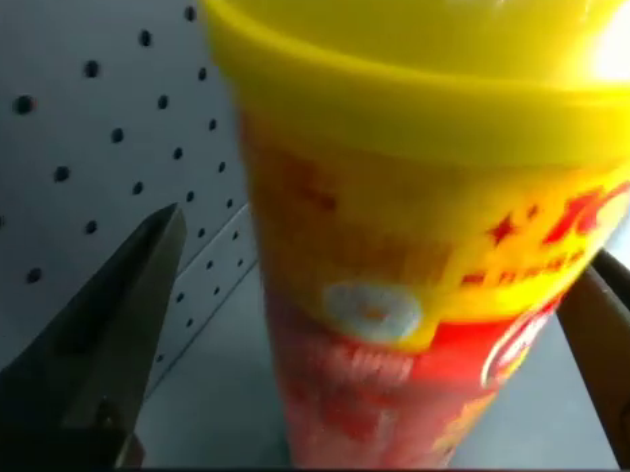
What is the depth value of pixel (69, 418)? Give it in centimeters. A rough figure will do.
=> 7cm
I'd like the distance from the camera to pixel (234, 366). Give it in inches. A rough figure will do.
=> 10in
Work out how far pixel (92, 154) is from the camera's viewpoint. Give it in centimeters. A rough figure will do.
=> 16cm
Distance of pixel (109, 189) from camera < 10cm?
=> no
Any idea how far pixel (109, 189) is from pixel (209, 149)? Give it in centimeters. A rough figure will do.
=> 6cm
